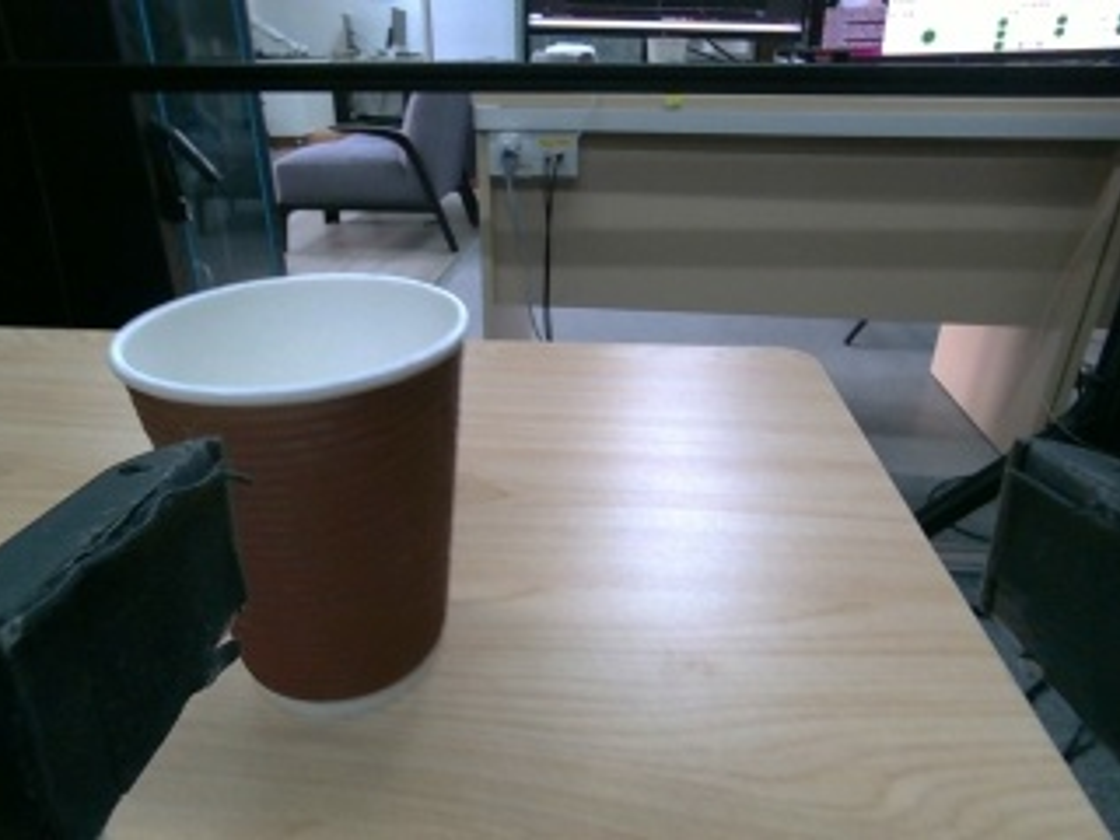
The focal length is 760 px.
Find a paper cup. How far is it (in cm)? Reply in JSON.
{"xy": [302, 495], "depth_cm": 17.3}
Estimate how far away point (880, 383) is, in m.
2.009
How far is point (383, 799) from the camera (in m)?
0.195
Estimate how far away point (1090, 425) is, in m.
1.147
